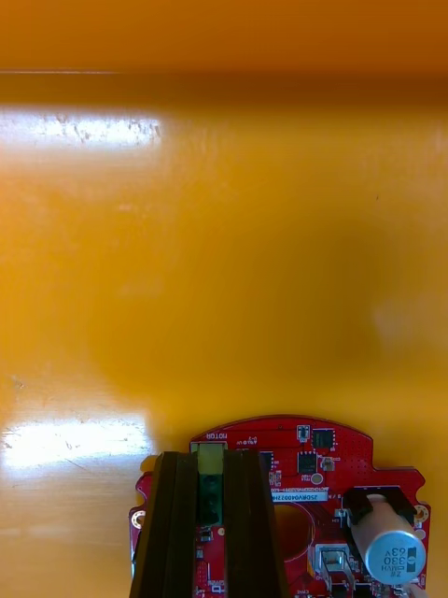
The real-world distance between the spot at pixel column 63, row 307 and the spot at pixel column 183, row 377 is approximately 0.038 m.
The 3D distance between the spot at pixel column 386, row 285 and the spot at pixel column 315, row 285 comes to 0.020 m.
The spot at pixel column 398, row 216 and the spot at pixel column 308, row 460 sit about 0.076 m from each other.
Seen from the camera, the spot at pixel column 386, row 285 lies at a depth of 0.099 m.
Looking through the camera, the spot at pixel column 183, row 377 is about 0.106 m away.
From where the picture was taken, the spot at pixel column 393, row 418 is about 0.111 m away.
